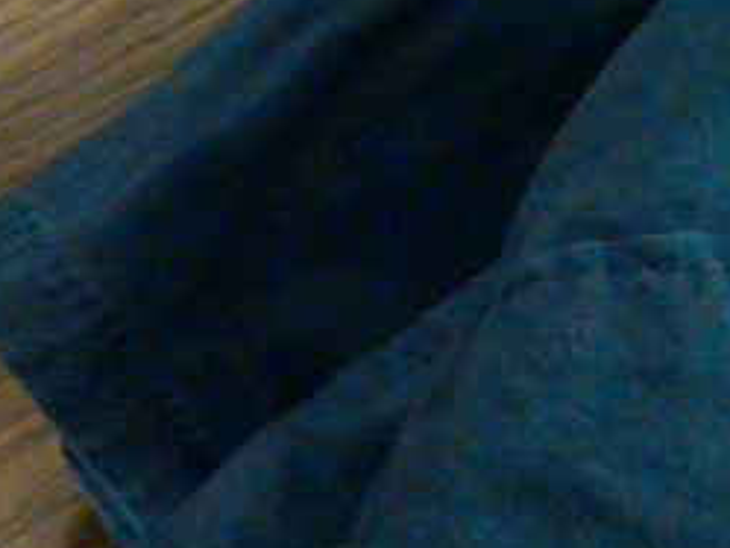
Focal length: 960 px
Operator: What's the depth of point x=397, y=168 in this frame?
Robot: 14.6 centimetres
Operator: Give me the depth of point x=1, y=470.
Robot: 12.6 centimetres
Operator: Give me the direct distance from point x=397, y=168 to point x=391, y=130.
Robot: 0.6 centimetres
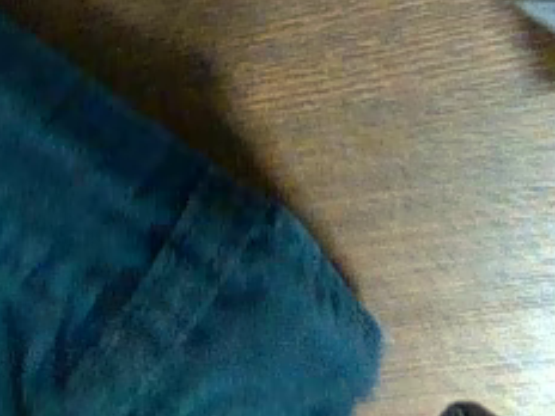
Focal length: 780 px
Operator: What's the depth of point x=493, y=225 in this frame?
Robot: 15.0 centimetres
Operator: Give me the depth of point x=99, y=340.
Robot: 15.7 centimetres
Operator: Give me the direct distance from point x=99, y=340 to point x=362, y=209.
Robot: 5.9 centimetres
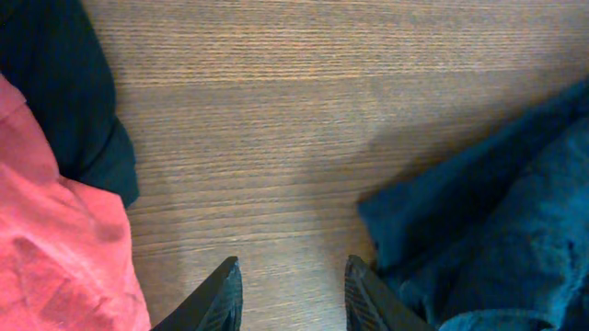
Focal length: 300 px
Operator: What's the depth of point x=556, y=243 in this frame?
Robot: 16.3 centimetres
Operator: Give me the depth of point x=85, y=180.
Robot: 16.0 centimetres
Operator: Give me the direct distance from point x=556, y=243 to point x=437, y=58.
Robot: 13.9 centimetres
